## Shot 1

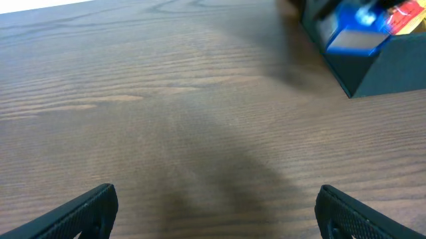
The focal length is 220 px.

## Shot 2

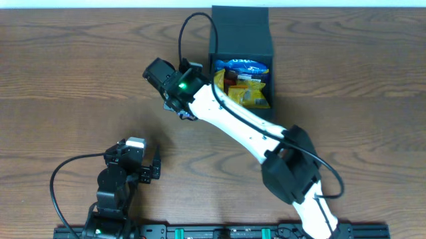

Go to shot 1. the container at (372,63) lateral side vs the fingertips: right
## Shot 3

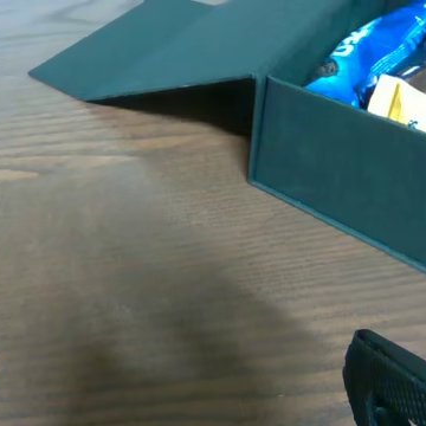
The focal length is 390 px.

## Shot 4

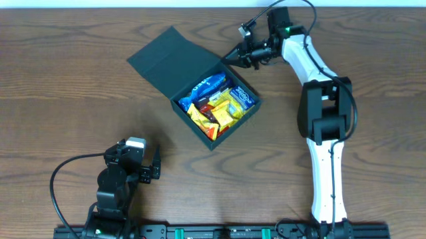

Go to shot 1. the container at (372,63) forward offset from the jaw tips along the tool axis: 5.9 inches
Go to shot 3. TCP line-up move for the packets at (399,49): right 6.2 inches / up 2.3 inches
